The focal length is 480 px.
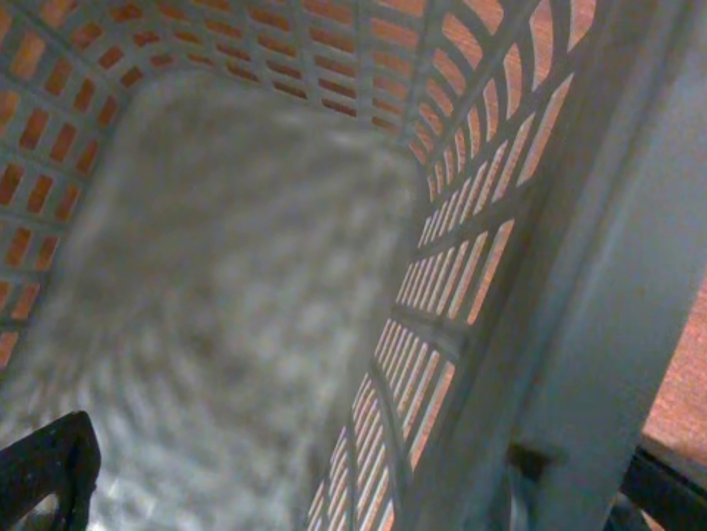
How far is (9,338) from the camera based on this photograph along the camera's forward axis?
285mm

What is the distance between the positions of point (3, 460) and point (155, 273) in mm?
235

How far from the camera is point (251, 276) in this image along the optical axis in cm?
28.9

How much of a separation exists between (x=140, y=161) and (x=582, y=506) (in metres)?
0.299

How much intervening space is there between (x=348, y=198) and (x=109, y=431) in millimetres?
204

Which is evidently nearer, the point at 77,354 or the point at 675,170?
the point at 675,170

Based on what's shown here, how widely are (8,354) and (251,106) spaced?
216 millimetres

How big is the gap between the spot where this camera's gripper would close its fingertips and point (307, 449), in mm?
201

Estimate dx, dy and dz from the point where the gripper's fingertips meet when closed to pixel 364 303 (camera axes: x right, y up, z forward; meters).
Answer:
(0.011, 0.012, 0.189)

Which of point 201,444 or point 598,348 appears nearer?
point 598,348

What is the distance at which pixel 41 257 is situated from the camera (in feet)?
0.952

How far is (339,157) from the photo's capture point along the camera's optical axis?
0.292 meters

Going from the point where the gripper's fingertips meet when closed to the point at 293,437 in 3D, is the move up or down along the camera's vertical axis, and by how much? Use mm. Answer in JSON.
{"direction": "down", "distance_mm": 68}

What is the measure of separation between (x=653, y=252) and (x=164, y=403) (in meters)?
0.281

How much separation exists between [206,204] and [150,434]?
14.4 cm

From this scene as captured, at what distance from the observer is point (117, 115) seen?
11.64 inches

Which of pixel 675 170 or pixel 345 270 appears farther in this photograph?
pixel 345 270

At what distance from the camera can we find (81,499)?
8.5cm

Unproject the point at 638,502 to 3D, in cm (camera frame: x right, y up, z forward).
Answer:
(4.4, -3.7, 7.5)

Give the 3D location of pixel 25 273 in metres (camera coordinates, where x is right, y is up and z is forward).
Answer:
(-0.198, -0.005, 0.279)

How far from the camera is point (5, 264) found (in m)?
0.263

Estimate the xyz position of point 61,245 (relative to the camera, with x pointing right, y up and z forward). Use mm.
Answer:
(-186, 13, 296)

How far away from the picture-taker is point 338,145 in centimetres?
29.2

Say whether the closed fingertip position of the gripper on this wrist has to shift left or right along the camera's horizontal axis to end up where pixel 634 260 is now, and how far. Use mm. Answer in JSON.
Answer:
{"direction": "right", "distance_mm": 46}

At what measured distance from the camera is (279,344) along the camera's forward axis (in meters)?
0.286
